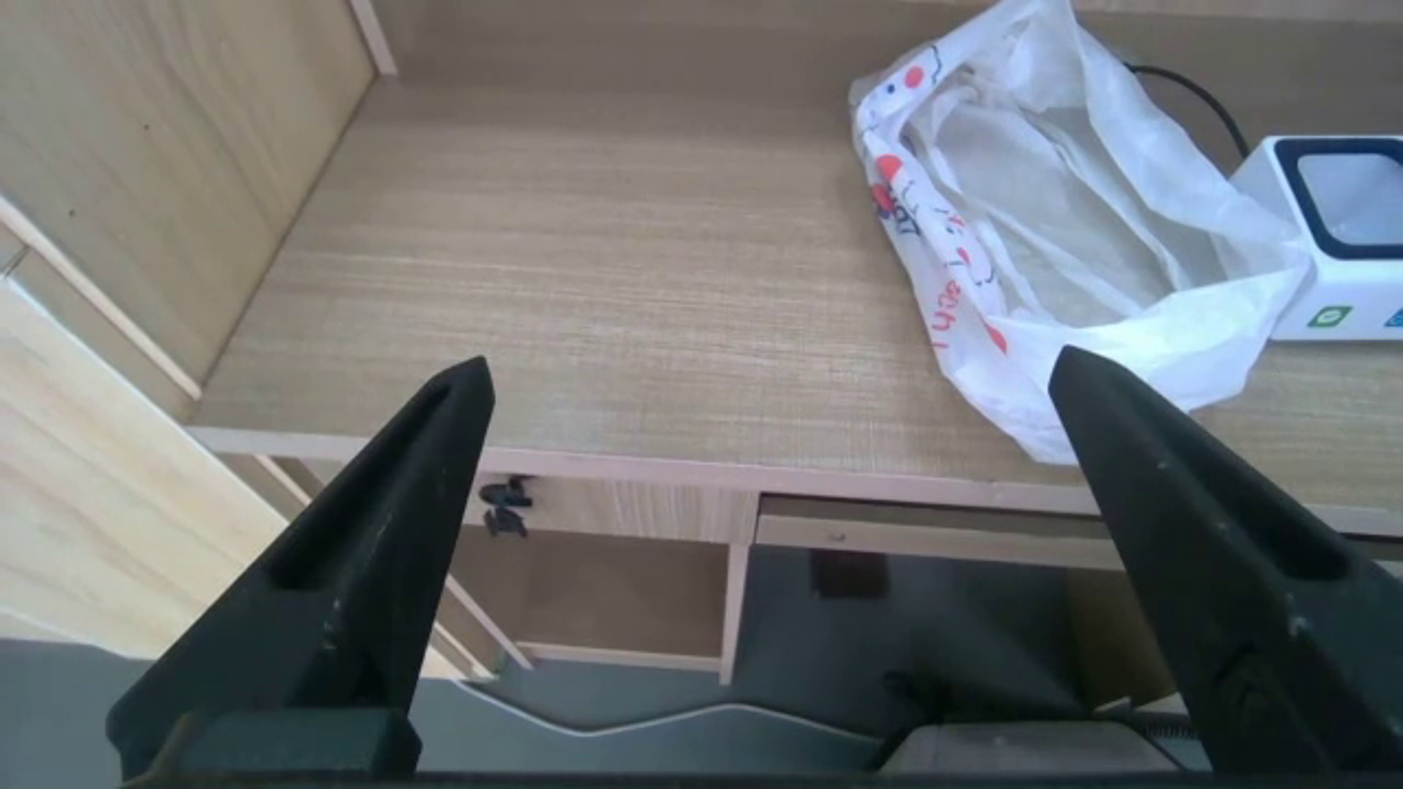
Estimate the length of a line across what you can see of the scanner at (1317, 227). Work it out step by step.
Actual span ≈ 12.1 cm
Endpoints: (1317, 136), (1317, 340)
Span in pixels = 340 - 136 = 204 px
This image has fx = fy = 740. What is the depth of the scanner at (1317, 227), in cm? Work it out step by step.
Distance from the camera = focal length · actual span / span in pixels = 740 · 12.1 / 204 = 43.9 cm
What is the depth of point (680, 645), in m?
0.907
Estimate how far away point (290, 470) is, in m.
0.470
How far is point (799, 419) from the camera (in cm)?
39.7
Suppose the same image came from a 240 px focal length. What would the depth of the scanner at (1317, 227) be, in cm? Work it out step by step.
Distance from the camera = focal length · actual span / span in pixels = 240 · 12.1 / 204 = 14.2 cm
